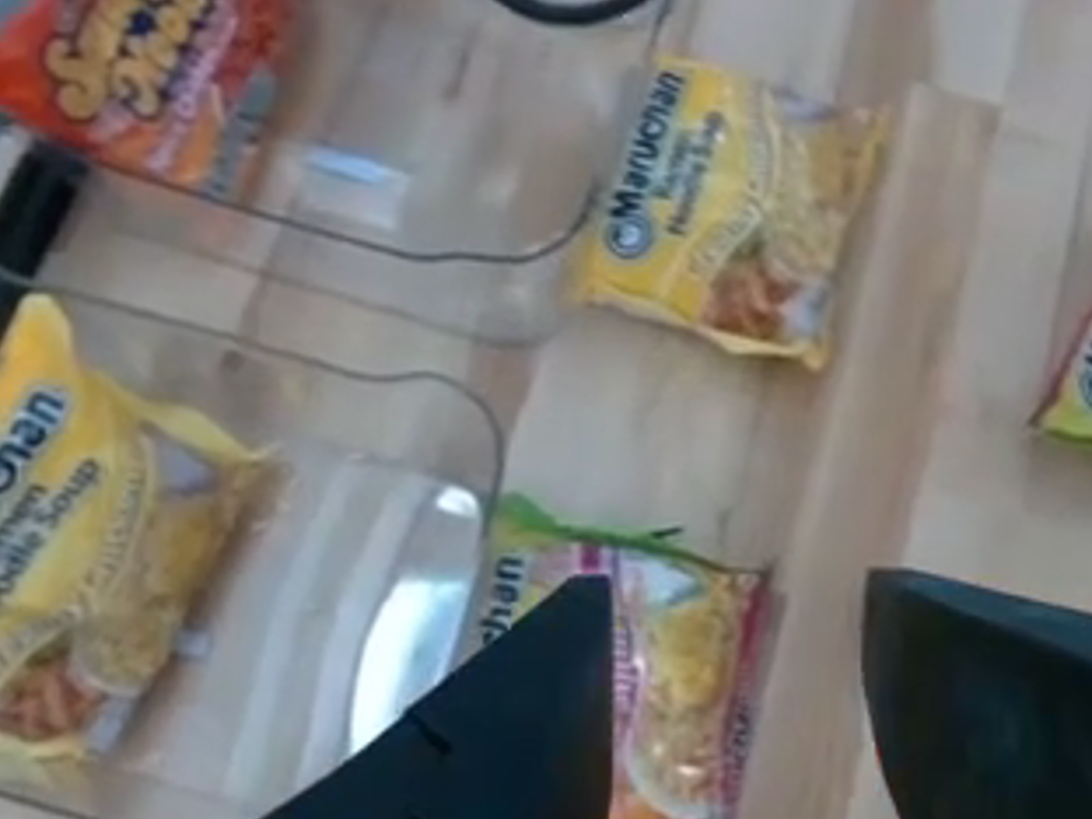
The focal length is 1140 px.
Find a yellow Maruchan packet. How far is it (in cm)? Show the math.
Location: (743, 173)
Edges: (612, 177), (842, 240)
Apparent size = sqrt((842 - 612)^2 + (240 - 177)^2) = 238 px
True size: about 10.3 cm
Depth = focal length * true size / apparent size = 1140 * 10.3 / 238 = 49.3 cm
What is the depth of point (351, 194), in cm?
52.5
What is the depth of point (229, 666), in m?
0.455
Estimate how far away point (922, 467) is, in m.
0.495
